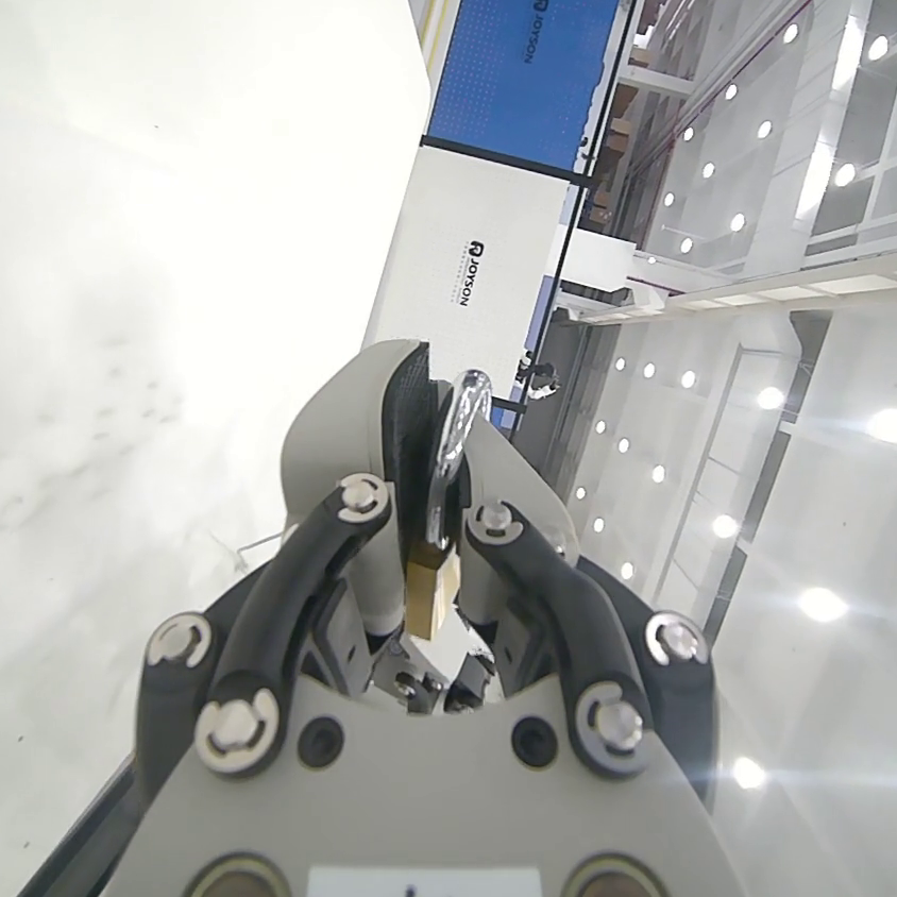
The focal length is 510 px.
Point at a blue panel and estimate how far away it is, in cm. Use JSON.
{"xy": [523, 45], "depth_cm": 292.2}
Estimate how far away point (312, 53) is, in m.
0.28
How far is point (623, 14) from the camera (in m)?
2.82
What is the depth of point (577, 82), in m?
2.92
